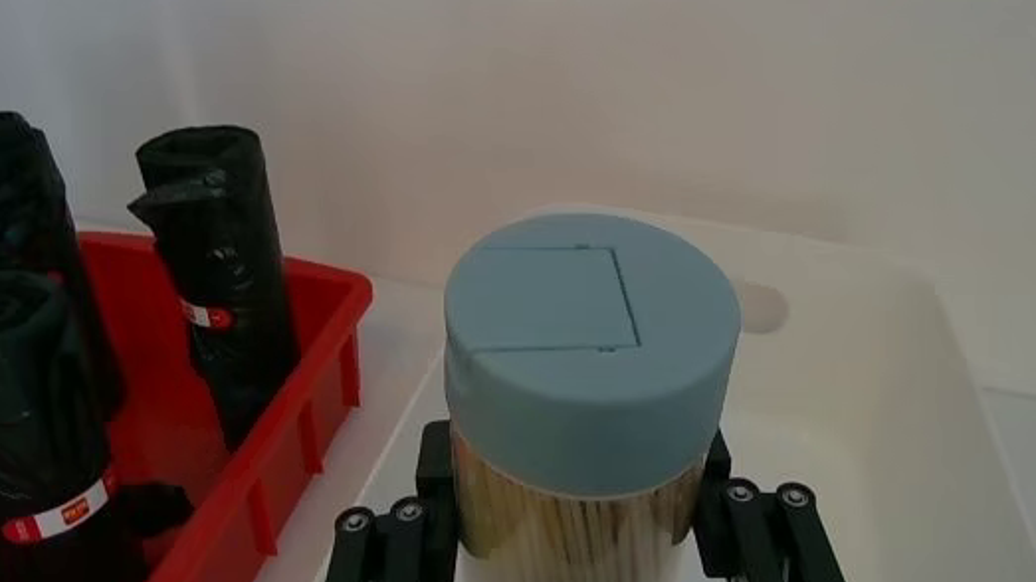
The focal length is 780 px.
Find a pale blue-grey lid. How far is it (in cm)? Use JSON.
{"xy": [591, 323], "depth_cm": 11.4}
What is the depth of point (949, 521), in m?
0.28
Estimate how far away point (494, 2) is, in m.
0.41
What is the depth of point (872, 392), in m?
0.36
